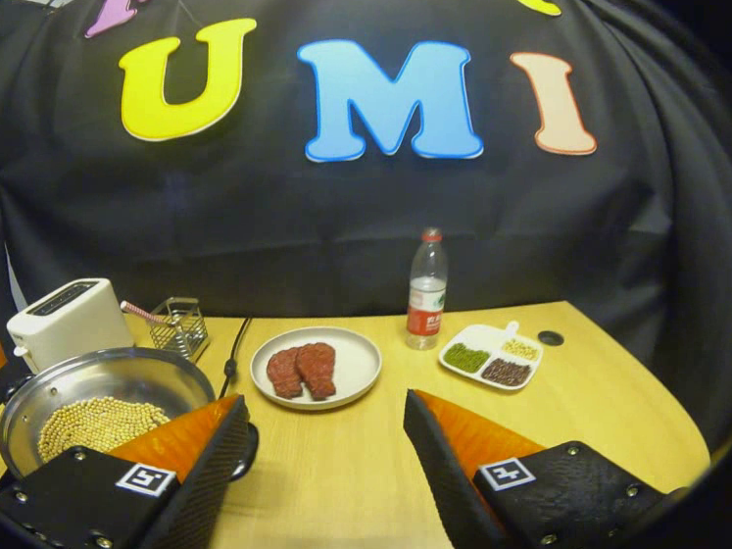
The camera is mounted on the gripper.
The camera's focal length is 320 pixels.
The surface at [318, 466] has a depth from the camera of 30.6 cm.
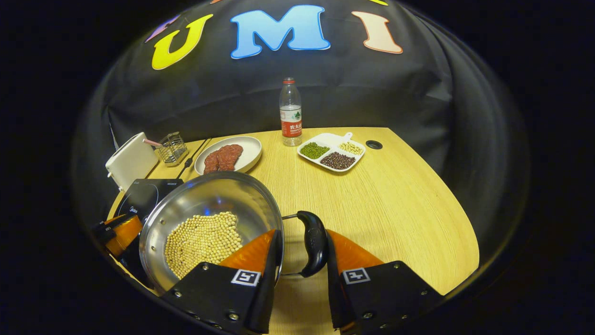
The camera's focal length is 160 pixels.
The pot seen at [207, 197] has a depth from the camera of 22.4 cm.
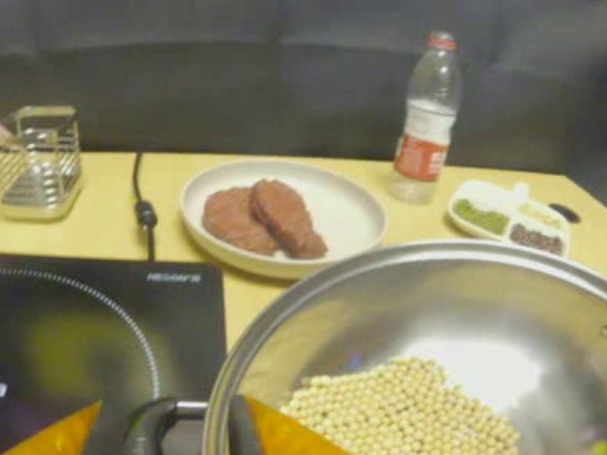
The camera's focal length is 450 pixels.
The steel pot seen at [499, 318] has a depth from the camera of 30.4 cm.
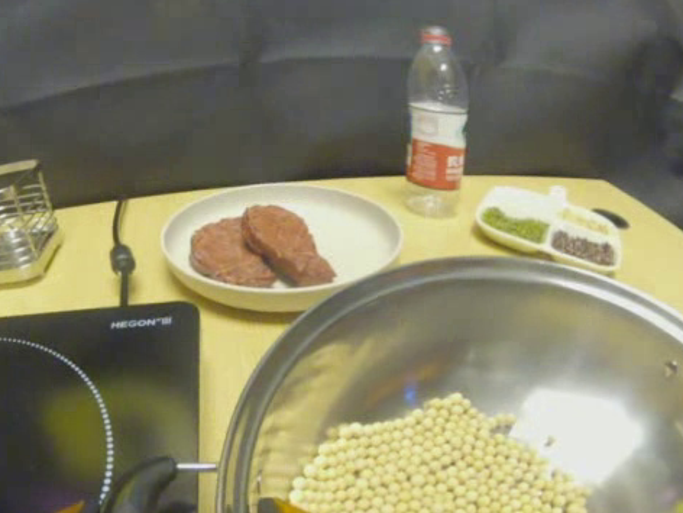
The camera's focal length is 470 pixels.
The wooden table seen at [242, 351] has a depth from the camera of 31.1 cm.
